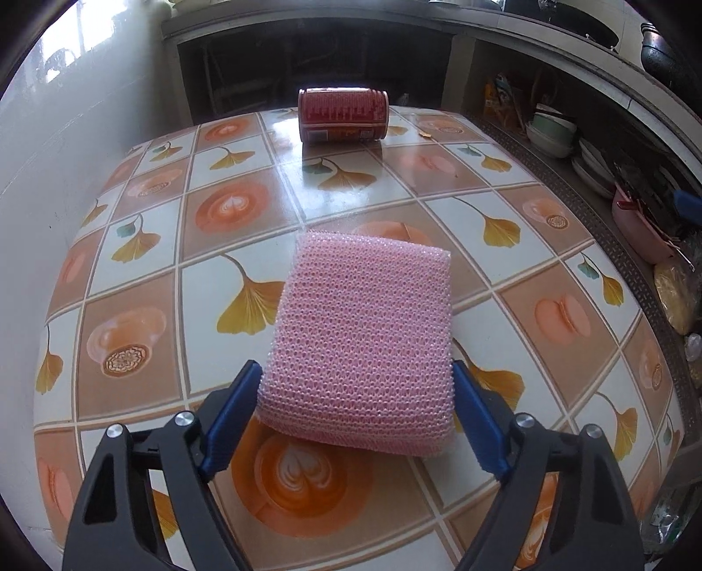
Of pixel (310,106) and pixel (268,450), the lower depth value goes to pixel (268,450).
Pixel (364,84) lies at a distance from pixel (540,277) of about 1279 mm.
Looking through the camera, pixel (540,277) is about 172 mm away.
From pixel (356,279) to pixel (484,164) it is 262 mm.
